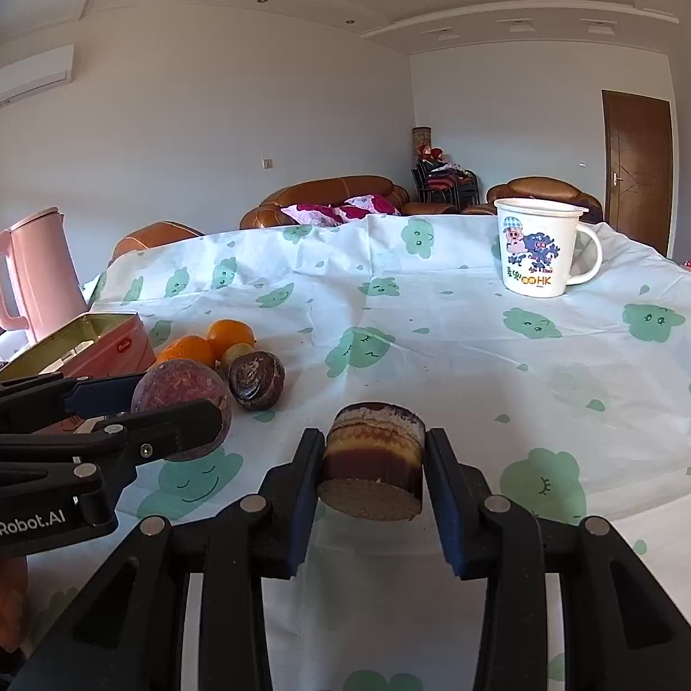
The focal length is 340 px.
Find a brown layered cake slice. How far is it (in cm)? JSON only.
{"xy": [372, 470], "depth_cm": 9.4}
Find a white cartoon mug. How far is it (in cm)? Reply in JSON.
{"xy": [536, 231], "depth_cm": 29.7}
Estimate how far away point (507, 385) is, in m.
0.206
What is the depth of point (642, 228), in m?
2.913
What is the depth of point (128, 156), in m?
1.720
